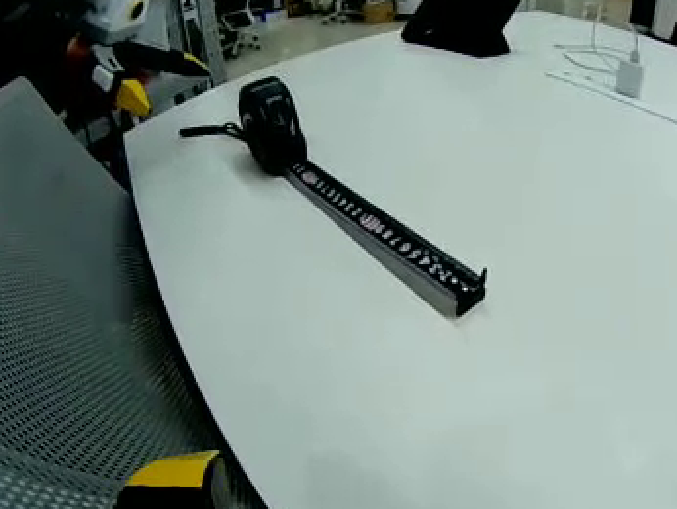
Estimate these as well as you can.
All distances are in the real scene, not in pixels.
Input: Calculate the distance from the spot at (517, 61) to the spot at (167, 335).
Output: The spot at (517, 61) and the spot at (167, 335) are 0.646 m apart.
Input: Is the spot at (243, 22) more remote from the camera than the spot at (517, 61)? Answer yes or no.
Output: yes
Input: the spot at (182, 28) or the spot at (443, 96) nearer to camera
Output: Looking at the spot at (182, 28) and the spot at (443, 96), the camera sits closer to the spot at (443, 96).
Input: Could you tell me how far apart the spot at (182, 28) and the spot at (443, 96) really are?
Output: The 3D distance between the spot at (182, 28) and the spot at (443, 96) comes to 1.486 m.
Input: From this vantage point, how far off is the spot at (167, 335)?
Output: Measured from the camera, the spot at (167, 335) is 0.304 m away.
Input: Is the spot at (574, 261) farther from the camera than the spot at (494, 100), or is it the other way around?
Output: When the spot at (574, 261) and the spot at (494, 100) are compared by camera distance, the farther is the spot at (494, 100).
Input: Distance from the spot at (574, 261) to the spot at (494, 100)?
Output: Going straight from the spot at (494, 100) to the spot at (574, 261) covers 0.302 m.
